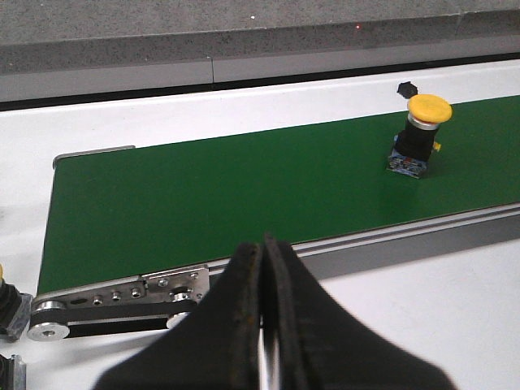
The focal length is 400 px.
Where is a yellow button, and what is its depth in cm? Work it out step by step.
Location: (431, 109)
Endpoints: (409, 108), (452, 108)
Span in the image = 452 - 409 = 43 px
True span: about 3.5 cm
Distance from the camera = focal length * true span / span in the image = 400 * 3.5 / 43 = 32.6 cm
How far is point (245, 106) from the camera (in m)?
0.58
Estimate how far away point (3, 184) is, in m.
0.46
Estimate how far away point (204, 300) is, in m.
0.08
